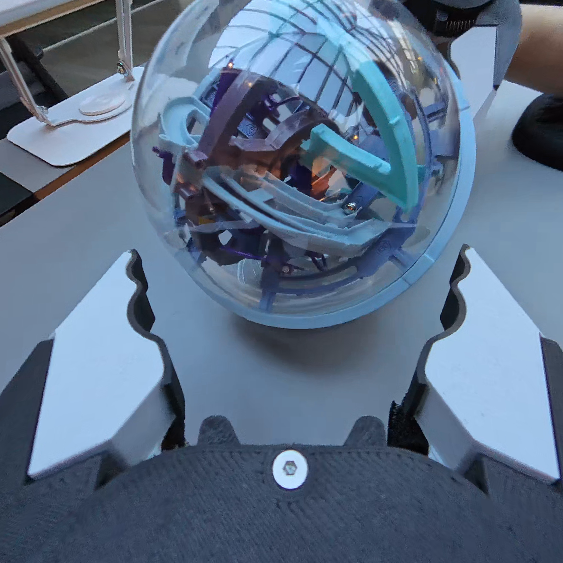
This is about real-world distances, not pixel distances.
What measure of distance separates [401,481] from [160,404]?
5.2cm

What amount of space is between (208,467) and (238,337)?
158mm

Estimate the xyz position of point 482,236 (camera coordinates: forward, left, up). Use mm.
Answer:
(223, -158, 36)

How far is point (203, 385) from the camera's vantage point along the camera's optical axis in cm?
19.7

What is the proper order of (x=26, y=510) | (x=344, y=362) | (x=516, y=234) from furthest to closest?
(x=516, y=234)
(x=344, y=362)
(x=26, y=510)

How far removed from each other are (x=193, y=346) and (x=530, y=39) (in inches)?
14.29

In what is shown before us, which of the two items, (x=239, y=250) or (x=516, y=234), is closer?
(x=239, y=250)

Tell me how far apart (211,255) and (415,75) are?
4.39 inches

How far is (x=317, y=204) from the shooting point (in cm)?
11.3

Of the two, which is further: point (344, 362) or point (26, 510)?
point (344, 362)

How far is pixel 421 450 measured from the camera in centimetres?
16.0

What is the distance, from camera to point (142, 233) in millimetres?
279

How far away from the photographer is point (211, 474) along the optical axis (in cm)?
5.3

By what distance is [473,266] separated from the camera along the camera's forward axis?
10.2cm

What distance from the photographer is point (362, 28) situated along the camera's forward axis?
0.337 ft

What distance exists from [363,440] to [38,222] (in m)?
0.369

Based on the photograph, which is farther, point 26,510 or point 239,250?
point 239,250

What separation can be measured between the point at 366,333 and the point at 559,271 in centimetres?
14.6

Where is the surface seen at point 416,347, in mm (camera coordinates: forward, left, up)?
(188, -87, -41)

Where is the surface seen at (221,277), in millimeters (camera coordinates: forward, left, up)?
(140, 28, 2)

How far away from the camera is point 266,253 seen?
125mm

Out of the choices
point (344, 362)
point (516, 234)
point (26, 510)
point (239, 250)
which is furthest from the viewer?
point (516, 234)

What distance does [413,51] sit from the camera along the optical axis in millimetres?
109
